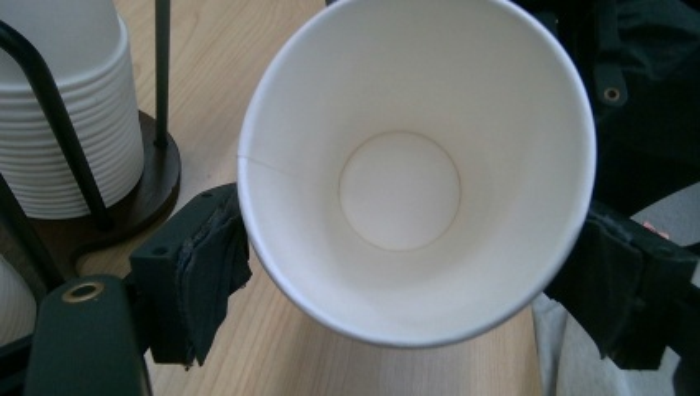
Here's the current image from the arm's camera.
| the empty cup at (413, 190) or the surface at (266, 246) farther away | the empty cup at (413, 190) |
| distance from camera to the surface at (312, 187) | 9.9 centimetres |
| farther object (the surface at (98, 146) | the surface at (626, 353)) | the surface at (98, 146) |
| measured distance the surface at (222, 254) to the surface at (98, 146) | 12.3 centimetres |
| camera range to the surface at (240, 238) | 8.9 centimetres |
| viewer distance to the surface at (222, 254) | 8.1 centimetres |
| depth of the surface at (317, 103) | 10.2 centimetres |
